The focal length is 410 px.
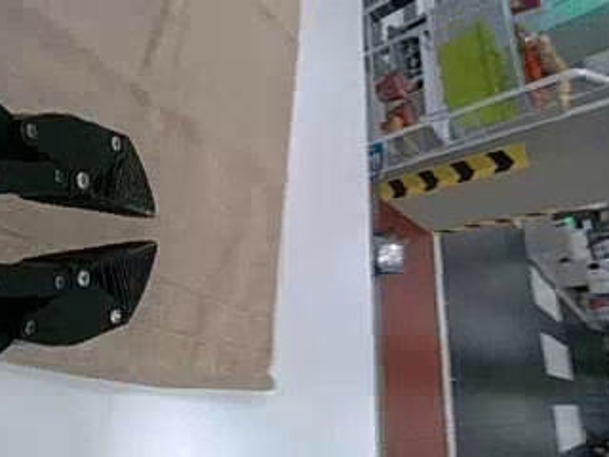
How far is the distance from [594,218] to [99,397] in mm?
10666

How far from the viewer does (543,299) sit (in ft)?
20.994

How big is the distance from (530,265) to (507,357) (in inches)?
96.26

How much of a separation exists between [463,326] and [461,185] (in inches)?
55.77

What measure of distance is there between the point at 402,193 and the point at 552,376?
5.017 metres

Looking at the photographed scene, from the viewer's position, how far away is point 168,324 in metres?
0.302

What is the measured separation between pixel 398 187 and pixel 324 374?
6.873 feet

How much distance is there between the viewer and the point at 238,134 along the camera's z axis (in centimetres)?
39.7

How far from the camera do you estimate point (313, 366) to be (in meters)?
0.425

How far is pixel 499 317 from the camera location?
418.3cm

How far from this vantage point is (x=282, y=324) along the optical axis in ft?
1.322

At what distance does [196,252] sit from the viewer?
0.332 meters

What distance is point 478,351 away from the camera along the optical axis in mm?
3448

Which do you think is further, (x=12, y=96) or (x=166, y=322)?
(x=166, y=322)

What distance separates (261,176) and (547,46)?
1.402 meters

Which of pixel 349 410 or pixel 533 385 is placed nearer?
pixel 349 410

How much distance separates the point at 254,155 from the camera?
1.341 ft

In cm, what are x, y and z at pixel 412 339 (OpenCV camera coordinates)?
(63.9, 66.4, 247.7)

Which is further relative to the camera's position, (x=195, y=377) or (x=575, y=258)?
(x=575, y=258)

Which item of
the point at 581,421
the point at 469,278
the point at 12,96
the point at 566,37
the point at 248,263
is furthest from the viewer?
the point at 581,421

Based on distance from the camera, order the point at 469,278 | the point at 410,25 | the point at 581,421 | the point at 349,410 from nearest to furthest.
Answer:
the point at 349,410
the point at 410,25
the point at 469,278
the point at 581,421

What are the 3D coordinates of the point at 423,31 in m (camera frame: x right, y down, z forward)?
(0.606, -1.008, 2.111)

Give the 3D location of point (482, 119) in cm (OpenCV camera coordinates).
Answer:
(68.3, -42.1, 159.6)
